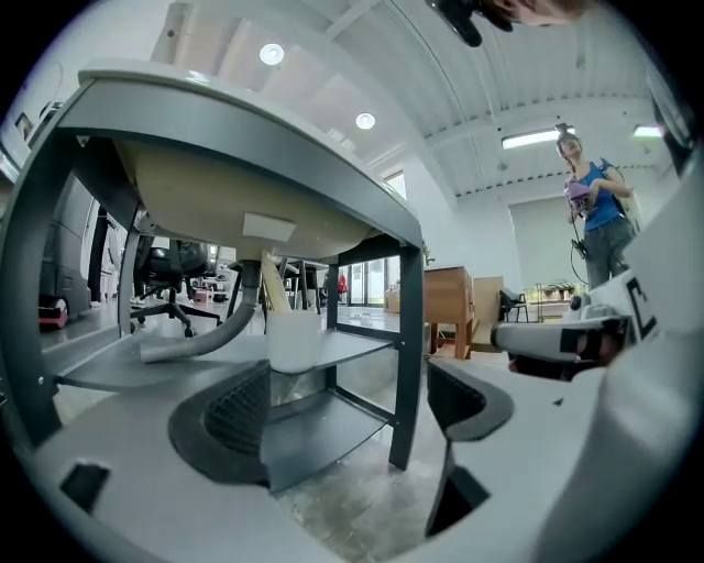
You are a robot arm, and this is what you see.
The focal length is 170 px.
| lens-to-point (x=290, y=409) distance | 440 millimeters |
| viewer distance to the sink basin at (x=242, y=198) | 192 millimeters |
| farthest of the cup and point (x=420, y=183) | Point (x=420, y=183) |
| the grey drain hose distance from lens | 219 millimeters |
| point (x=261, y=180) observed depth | 181 millimeters |
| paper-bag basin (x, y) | Not in view |
